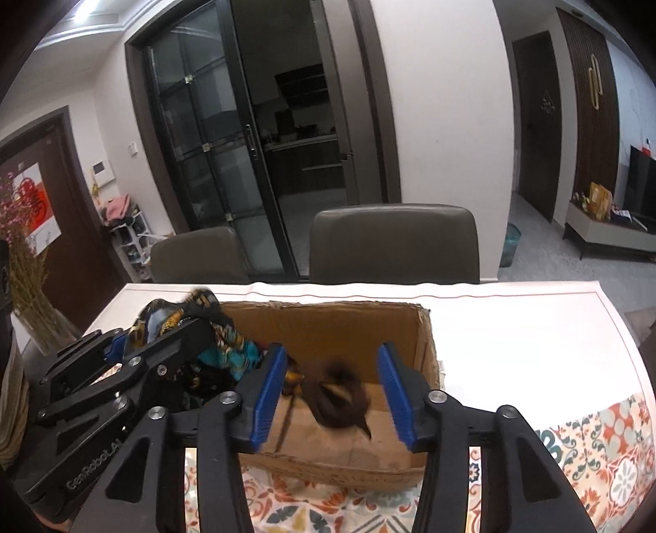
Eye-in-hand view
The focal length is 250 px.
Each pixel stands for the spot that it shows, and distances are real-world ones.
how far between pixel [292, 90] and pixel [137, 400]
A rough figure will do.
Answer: Roughly 360 centimeters.
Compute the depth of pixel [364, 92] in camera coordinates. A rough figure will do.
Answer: Roughly 102 centimeters.
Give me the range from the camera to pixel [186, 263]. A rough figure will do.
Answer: Roughly 63 centimeters.
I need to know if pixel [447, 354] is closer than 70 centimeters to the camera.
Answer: Yes.
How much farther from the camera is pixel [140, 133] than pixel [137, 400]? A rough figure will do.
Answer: Roughly 104 centimeters.
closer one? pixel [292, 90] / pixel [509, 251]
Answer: Pixel [509, 251].
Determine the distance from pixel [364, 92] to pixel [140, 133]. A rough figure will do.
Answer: Roughly 146 centimeters.
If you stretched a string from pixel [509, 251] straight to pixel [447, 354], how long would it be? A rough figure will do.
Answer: Roughly 150 centimeters.
